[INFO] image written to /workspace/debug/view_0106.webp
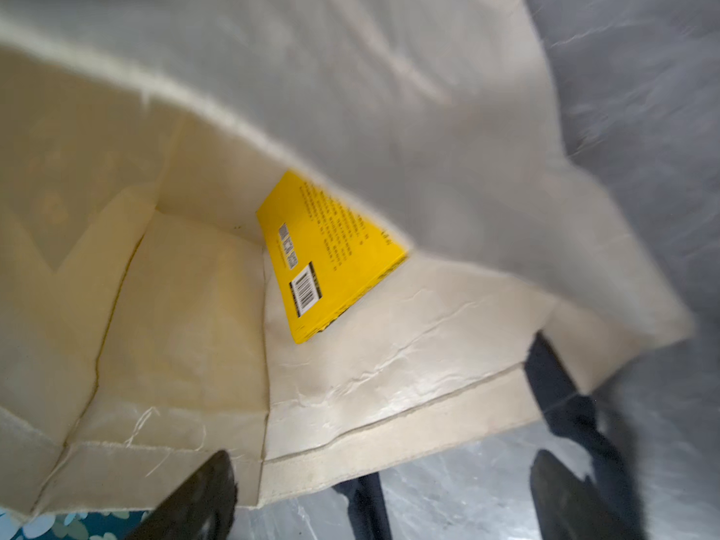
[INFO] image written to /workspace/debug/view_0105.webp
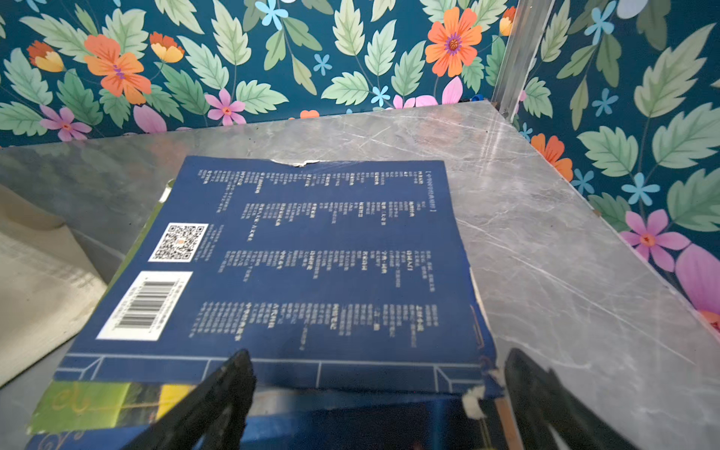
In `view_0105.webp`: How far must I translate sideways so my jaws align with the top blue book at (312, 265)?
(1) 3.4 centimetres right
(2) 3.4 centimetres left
(2) 3.4 centimetres left
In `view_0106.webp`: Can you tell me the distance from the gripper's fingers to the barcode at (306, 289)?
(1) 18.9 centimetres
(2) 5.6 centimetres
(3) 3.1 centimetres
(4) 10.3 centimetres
(1) 18.9 centimetres
